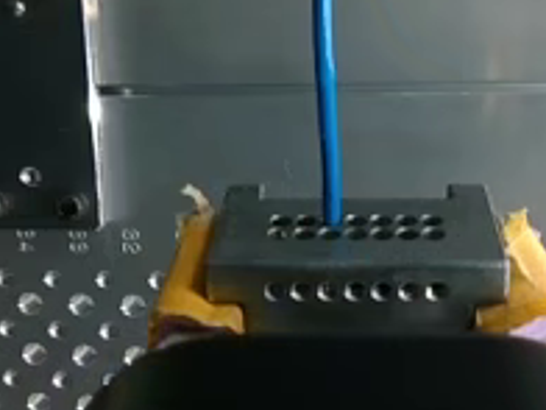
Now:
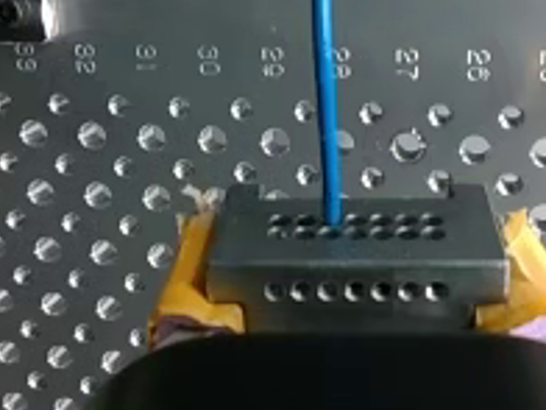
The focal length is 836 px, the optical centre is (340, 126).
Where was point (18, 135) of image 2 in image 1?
[67, 306]
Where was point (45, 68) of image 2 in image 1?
[96, 249]
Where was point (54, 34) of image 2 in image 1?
[106, 222]
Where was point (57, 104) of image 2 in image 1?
[103, 279]
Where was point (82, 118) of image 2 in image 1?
[125, 291]
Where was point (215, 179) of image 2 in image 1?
hidden
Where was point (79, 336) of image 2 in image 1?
out of view
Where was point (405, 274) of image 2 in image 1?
moved
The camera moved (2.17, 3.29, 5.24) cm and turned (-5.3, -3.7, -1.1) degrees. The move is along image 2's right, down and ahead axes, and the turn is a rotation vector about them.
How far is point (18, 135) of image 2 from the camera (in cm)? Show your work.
Match in image 1: (67, 306)
Lens distortion: small
Without the rotation = (67, 306) rotated by (5.3, 3.7, 1.1) degrees = (127, 219)
Shift in x = 127 - 18 = 109 px
Pixels from centre = 127 - 340 = -213 px
Depth = (focal length · move right - pixels from centre · move ahead) / shift = (836 · 2.17 - (-213) · 5.24) / 109 = (1814.12 - (-1116.12)) / 109 = 2930.24 / 109 = 26.9 cm
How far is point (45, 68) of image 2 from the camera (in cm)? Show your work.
Match in image 1: (96, 249)
Lens distortion: small
Without the rotation = (96, 249) rotated by (5.3, 3.7, 1.1) degrees = (154, 165)
Shift in x = 154 - 45 = 109 px
Pixels from centre = 154 - 340 = -186 px
Depth = (focal length · move right - pixels from centre · move ahead) / shift = (836 · 2.17 - (-186) · 5.24) / 109 = (1814.12 - (-974.64)) / 109 = 2788.76 / 109 = 25.6 cm
